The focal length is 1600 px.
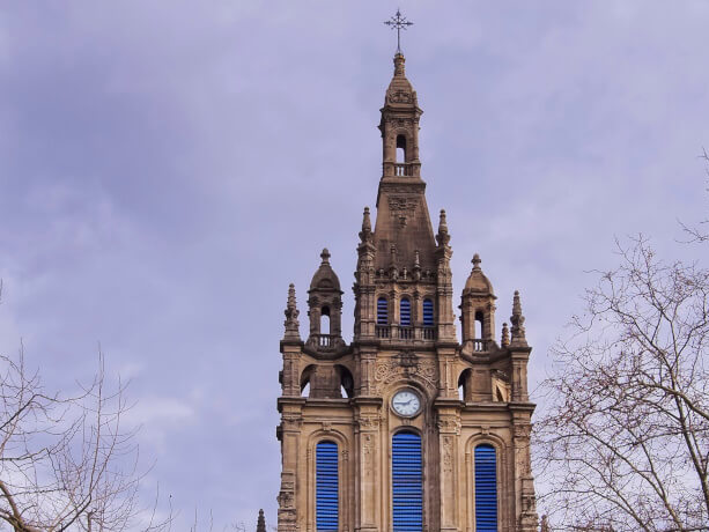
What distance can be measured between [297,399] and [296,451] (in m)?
2.57

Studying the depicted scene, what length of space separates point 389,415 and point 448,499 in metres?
5.13

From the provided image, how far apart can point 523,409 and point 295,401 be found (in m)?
11.4

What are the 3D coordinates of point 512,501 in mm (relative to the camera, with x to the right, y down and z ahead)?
(7726, 11478, 77902)

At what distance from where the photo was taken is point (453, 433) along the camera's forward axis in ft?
257

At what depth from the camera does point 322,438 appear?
258 feet

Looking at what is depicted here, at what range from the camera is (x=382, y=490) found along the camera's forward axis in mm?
77119

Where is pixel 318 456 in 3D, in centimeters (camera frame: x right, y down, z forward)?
(-176, 933, 7838)

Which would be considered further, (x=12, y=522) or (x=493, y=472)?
(x=493, y=472)

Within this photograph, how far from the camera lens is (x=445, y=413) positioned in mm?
78480

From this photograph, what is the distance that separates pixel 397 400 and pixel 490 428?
16.0 feet

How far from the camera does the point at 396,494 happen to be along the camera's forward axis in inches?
3043

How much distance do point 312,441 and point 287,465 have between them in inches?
74.6

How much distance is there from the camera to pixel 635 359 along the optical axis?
26416 mm

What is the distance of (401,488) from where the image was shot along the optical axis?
77.4m

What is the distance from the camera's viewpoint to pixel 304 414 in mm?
78950

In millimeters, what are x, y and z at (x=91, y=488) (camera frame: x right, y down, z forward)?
(-4350, 3690, 26505)

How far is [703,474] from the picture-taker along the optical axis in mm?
25287

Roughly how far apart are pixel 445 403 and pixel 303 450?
7.35 m

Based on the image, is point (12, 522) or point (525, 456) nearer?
point (12, 522)

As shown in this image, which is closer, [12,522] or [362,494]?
[12,522]
